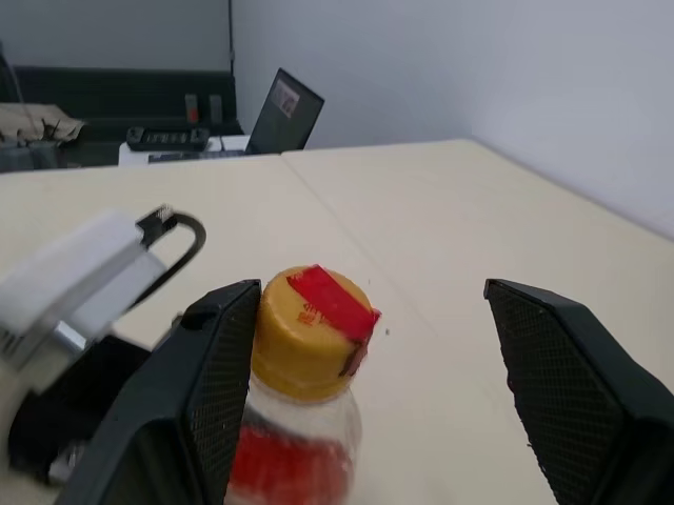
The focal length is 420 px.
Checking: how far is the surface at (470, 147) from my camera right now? Measured from the camera, the surface at (470, 147) is 77.9 cm away.
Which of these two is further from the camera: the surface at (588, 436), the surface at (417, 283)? For the surface at (588, 436) versus the surface at (417, 283), the deeper object is the surface at (417, 283).
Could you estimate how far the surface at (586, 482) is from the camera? In camera coordinates, the surface at (586, 482) has a depth of 6.6 cm.
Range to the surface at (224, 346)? The distance between the lens and the surface at (224, 346) is 7.6 cm.
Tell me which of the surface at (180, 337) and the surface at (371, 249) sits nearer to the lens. Between the surface at (180, 337) and the surface at (371, 249), the one closer to the camera is the surface at (180, 337).
